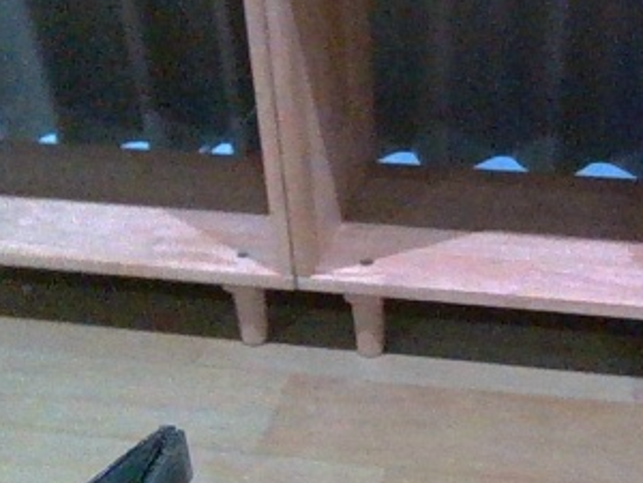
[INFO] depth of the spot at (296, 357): 0.963 meters.
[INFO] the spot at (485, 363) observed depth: 0.921 meters.
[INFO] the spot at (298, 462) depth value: 0.833 meters.
